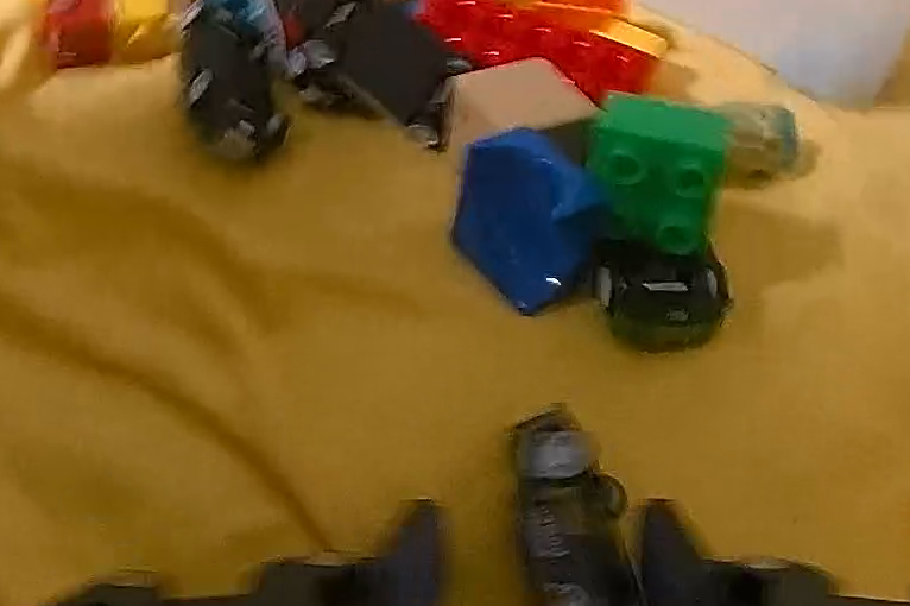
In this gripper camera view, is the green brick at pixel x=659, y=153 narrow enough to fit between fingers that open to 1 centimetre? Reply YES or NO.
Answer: NO
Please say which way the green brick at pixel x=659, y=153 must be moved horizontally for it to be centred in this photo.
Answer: left
